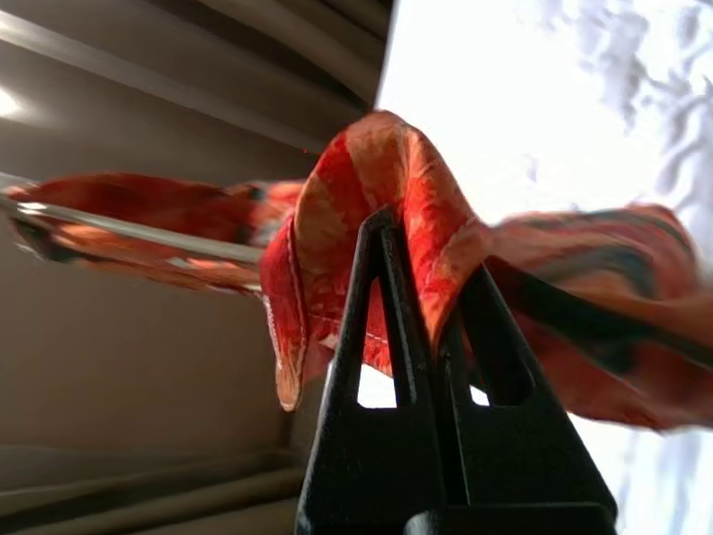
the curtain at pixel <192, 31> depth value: 165.7 cm
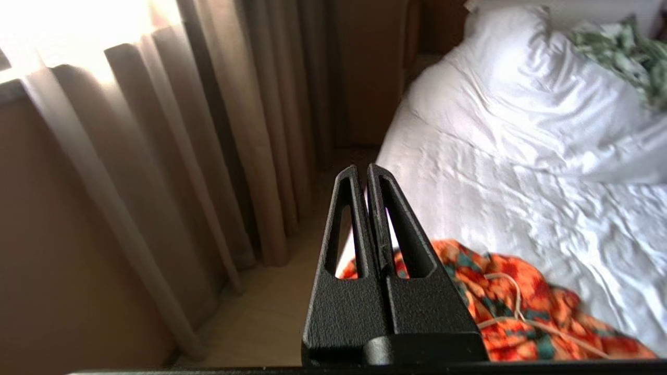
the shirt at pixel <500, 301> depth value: 70.2 cm
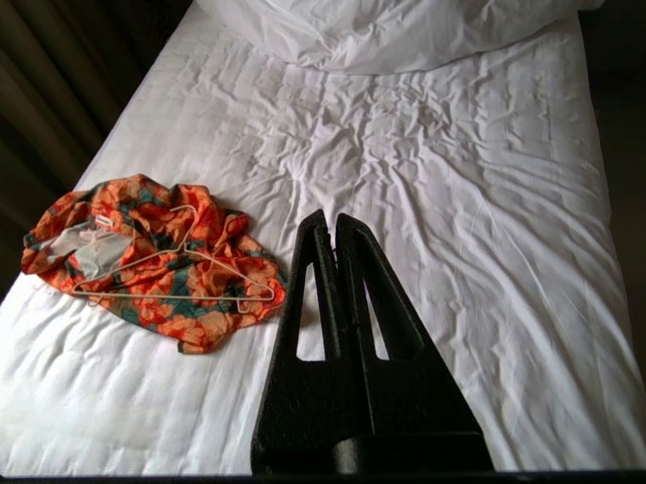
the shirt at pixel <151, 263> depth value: 85.7 cm
